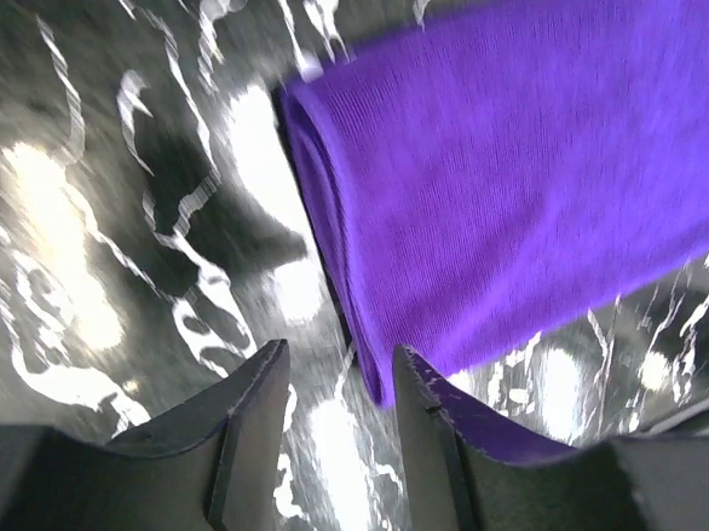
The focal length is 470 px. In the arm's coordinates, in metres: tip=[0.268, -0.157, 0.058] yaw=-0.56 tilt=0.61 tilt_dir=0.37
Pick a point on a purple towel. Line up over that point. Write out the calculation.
Purple towel: pixel (509, 162)
Going straight down, the gripper lands at: (294, 299)
Offset right in the image ≈ 0.082 m
Offset up in the image ≈ 0.054 m
Image right, in the arm's axes = (cos(yaw), sin(yaw)) = (cos(-0.56), sin(-0.56)) = (0.847, -0.531)
Image up, in the arm's axes = (-sin(yaw), cos(yaw)) = (0.531, 0.847)
Move = offset right × image right + offset up × image up = 0.082 × (0.847, -0.531) + 0.054 × (0.531, 0.847) = (0.098, 0.002) m
New position = tip + move = (0.268, -0.157) + (0.098, 0.002) = (0.366, -0.155) m
Distance to move = √(0.098² + 0.002²) = 0.098 m
Lined up to begin with (within 0.02 m)? 0.098 ≥ 0.02, so no
